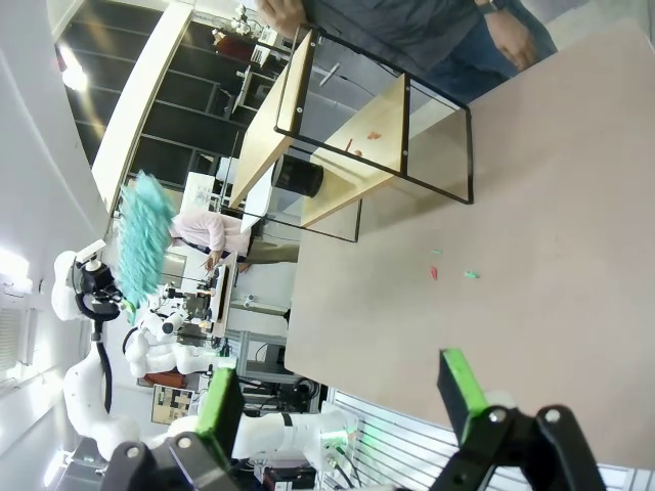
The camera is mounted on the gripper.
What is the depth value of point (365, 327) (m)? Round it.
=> 0.83 metres
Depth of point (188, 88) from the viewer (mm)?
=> 5546 millimetres
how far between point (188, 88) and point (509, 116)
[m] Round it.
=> 6.24 metres
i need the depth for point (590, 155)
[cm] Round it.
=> 40 centimetres
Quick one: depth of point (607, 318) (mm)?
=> 340 millimetres
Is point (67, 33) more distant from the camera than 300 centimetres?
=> Yep
